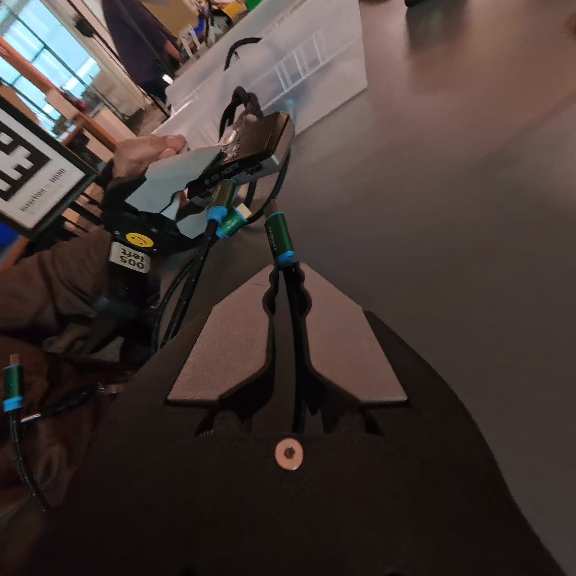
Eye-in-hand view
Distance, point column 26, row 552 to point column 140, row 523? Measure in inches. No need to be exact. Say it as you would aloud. Fourteen inches
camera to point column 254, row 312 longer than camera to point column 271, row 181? No
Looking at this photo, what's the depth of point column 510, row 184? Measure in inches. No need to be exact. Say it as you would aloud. Six inches
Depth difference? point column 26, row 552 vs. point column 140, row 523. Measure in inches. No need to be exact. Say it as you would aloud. Seven inches
